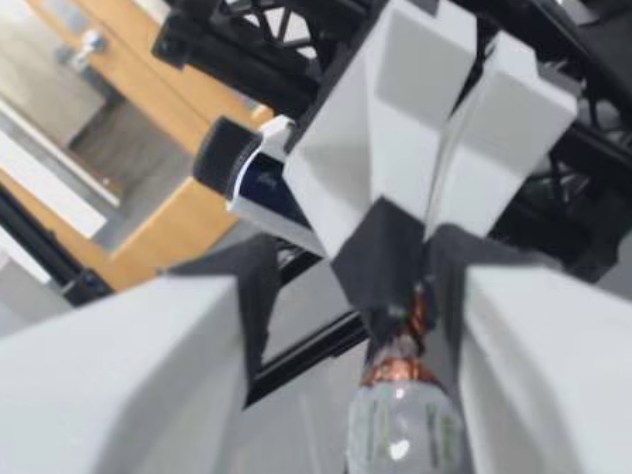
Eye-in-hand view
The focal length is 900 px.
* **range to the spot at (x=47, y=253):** 88.5 cm.
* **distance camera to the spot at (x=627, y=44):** 59.0 cm.
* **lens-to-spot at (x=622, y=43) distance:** 59.1 cm.
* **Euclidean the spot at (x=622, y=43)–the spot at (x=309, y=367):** 38.8 cm.
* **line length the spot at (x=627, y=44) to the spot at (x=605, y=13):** 2.5 cm.
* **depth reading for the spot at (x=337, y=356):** 79.0 cm.
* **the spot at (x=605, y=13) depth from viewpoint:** 58.8 cm.
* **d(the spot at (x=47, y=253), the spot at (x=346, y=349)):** 31.8 cm.
